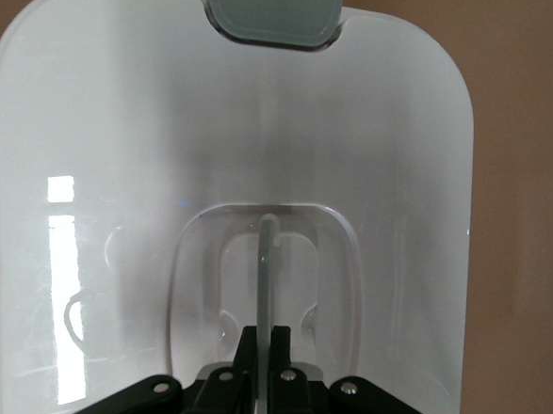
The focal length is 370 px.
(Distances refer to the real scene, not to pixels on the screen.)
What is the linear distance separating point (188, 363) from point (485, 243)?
1.071 ft

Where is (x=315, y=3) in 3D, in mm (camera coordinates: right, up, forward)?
(20, 107, 192)

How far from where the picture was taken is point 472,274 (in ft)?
1.225

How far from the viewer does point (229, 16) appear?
0.187m

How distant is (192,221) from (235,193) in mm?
27

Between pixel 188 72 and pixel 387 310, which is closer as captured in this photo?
pixel 188 72

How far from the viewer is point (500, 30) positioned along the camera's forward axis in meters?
0.365

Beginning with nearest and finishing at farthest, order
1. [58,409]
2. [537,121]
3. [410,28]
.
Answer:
1. [58,409]
2. [410,28]
3. [537,121]

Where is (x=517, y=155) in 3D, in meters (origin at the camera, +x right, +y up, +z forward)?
(0.257, 0.055, 0.379)

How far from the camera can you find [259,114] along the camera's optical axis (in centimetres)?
19.9

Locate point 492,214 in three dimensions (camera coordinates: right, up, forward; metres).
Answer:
(0.228, -0.008, 0.376)

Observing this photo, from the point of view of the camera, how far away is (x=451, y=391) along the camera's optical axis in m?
0.213

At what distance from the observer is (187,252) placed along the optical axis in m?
0.195

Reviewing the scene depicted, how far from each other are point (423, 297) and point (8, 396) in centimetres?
21.7

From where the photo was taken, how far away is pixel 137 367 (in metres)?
0.189

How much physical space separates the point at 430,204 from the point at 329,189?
0.060m

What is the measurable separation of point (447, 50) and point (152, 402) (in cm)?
38.4

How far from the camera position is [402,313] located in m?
0.217

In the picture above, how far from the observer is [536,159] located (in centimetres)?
38.5

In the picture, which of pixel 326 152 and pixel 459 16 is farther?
pixel 459 16

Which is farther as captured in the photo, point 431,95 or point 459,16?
point 459,16

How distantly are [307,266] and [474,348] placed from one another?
0.282m

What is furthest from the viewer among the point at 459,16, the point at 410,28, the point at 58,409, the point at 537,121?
the point at 537,121
